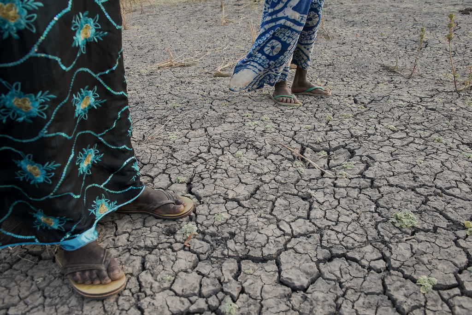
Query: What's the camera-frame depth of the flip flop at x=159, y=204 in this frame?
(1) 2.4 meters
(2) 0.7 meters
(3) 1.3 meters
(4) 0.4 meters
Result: (3) 1.3 meters
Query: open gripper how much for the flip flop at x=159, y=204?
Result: 0.1 meters
